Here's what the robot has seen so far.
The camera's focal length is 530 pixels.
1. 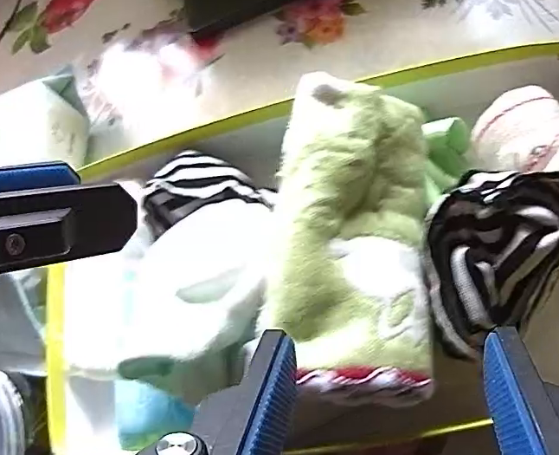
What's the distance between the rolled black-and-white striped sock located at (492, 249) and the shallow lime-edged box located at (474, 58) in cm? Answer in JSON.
{"answer_cm": 10.1}
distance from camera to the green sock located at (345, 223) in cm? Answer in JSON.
{"answer_cm": 17.2}
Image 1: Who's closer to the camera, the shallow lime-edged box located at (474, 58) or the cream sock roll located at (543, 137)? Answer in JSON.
{"answer": "cream sock roll"}
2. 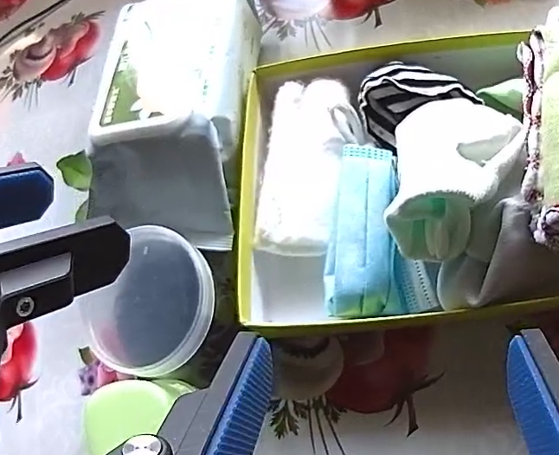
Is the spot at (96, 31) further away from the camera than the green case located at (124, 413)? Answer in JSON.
{"answer": true}
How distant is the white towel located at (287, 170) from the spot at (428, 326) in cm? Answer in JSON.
{"answer_cm": 10.9}
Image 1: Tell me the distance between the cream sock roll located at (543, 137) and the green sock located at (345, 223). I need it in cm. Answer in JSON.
{"answer_cm": 8.7}
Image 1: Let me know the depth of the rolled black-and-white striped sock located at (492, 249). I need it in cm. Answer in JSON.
{"answer_cm": 16.9}
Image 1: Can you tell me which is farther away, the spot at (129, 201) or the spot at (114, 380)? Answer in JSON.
{"answer": "spot at (114, 380)"}
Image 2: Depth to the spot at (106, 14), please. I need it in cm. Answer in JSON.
{"answer_cm": 43.1}
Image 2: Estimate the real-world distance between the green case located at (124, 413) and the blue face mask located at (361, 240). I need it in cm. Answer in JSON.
{"answer_cm": 13.6}
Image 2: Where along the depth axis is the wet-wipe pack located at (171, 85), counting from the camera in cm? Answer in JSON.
{"answer_cm": 27.7}
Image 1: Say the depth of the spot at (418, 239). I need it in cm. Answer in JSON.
{"answer_cm": 18.2}
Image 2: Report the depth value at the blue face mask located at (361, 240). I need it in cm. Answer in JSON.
{"answer_cm": 24.5}
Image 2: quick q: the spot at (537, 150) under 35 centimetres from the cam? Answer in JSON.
{"answer": true}
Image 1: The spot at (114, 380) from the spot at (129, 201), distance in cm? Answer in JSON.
{"answer_cm": 14.5}
